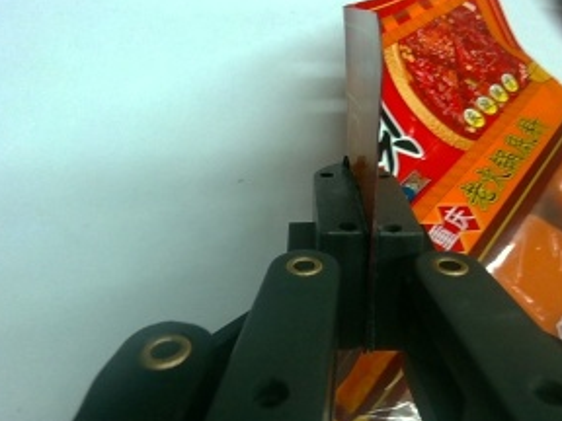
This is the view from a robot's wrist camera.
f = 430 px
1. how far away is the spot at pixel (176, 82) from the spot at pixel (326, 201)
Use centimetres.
6.8
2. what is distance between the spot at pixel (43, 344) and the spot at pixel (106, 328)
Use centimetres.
1.2
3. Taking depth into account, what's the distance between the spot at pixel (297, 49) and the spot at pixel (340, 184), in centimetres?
7.3
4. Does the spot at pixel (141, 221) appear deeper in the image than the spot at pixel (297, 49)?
Nope
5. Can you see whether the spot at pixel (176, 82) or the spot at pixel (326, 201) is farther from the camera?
spot at pixel (176, 82)
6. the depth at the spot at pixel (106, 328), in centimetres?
9.6
